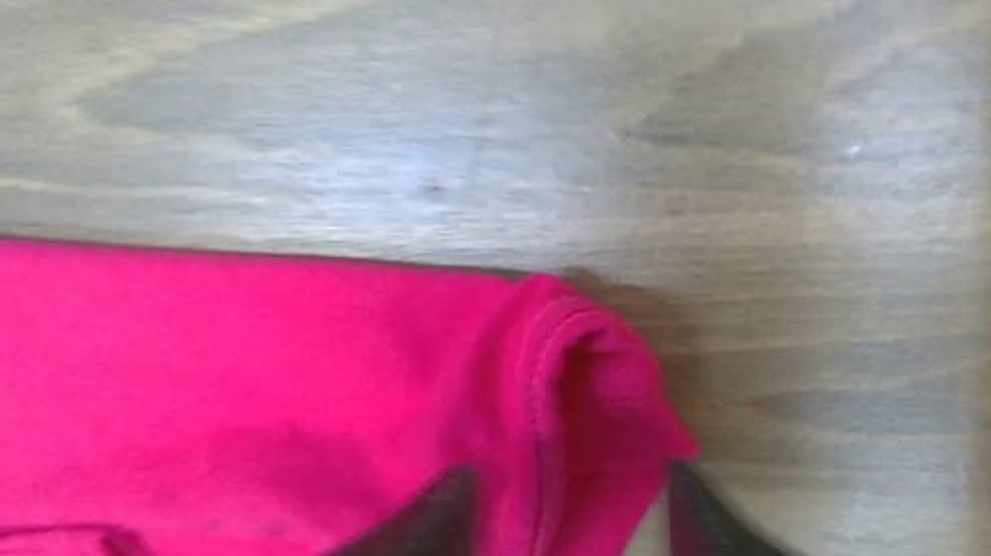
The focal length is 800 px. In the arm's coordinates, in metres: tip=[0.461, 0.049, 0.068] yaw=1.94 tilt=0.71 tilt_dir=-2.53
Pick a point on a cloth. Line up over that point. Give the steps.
Cloth: pixel (181, 422)
Where the gripper would land: (596, 446)
Offset right in the picture ≈ -0.104 m
Offset up in the picture ≈ 0.000 m
Picture right, in the arm's axes = (cos(yaw), sin(yaw)) = (cos(1.94), sin(1.94)) = (-0.361, 0.933)
Picture up, in the arm's axes = (-sin(yaw), cos(yaw)) = (-0.933, -0.361)
Move = offset right · picture right + offset up · picture up = -0.104 · (-0.361, 0.933) + 0.000 · (-0.933, -0.361) = (0.038, -0.097) m
Goal = tip + move = (0.461, 0.049) + (0.038, -0.097) = (0.499, -0.048) m
Length of the move = √(0.038² + (-0.097)²) = 0.104 m
Already lined up (within 0.02 m)? 0.104 ≥ 0.02, so no
